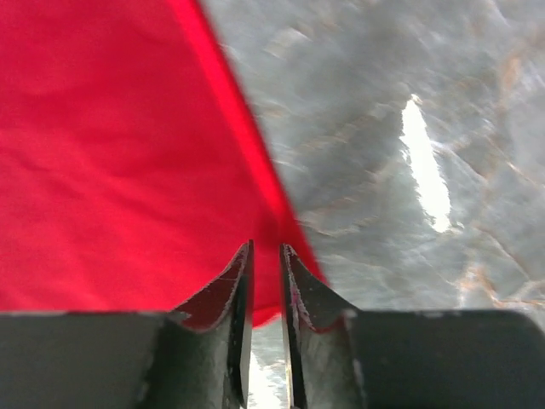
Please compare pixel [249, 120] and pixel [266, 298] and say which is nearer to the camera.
pixel [249, 120]

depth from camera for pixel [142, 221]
about 17.2 cm

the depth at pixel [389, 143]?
about 12.7 cm

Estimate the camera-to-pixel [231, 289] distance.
about 9.7 cm

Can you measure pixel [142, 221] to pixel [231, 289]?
about 9.4 cm

